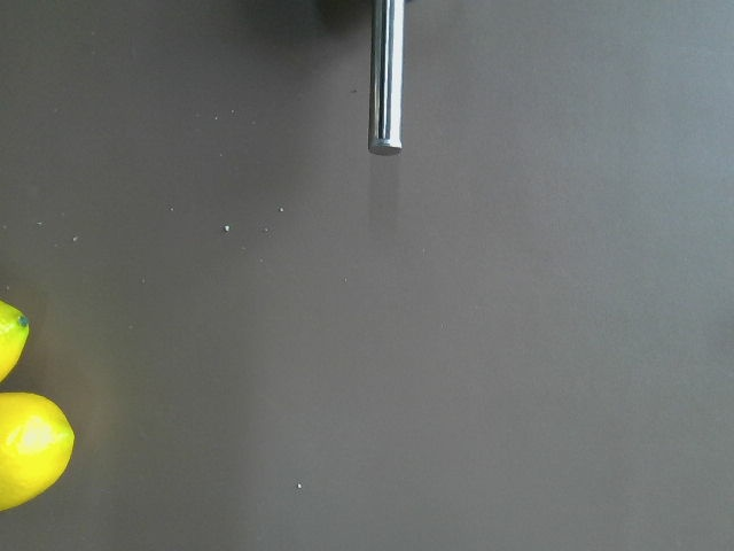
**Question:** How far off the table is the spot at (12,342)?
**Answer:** Relative to the table, the height of the spot at (12,342) is 3.3 centimeters.

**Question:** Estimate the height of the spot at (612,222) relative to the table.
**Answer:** Relative to the table, the height of the spot at (612,222) is 0.0 centimeters.

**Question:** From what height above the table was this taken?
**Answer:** The lens's height over the table is 34.8 centimeters.

